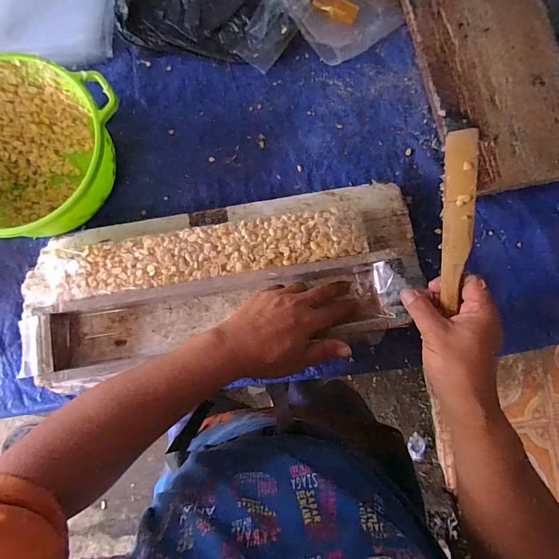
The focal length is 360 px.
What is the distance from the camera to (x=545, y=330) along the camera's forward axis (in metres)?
0.465

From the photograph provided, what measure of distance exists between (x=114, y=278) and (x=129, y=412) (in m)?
0.166

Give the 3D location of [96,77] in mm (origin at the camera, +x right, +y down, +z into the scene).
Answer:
(-206, -228, 402)

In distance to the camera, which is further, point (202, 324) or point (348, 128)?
point (348, 128)

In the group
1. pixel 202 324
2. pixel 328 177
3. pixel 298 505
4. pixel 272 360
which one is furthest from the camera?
pixel 328 177

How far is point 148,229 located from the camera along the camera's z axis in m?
0.454

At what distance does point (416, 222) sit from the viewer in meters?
0.478

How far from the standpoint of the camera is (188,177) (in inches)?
19.04

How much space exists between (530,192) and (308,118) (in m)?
0.313

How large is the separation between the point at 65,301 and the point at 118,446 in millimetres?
188

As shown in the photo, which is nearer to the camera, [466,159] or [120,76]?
[466,159]

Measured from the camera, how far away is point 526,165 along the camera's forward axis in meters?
0.459

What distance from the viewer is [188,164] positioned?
0.485m

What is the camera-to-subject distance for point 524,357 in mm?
1253

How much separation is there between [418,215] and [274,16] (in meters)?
0.333

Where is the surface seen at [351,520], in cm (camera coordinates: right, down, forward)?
(5.7, 19.3, 28.5)

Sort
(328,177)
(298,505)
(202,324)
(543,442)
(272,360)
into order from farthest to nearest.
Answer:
1. (543,442)
2. (328,177)
3. (202,324)
4. (272,360)
5. (298,505)

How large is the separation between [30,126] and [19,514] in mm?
448

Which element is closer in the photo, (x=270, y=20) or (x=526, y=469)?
(x=526, y=469)

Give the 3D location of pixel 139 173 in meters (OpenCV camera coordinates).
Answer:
(-0.191, -0.144, 0.484)

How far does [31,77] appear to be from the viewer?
1.398ft

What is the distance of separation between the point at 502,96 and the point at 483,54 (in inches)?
2.53

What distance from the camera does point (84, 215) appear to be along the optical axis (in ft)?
1.434
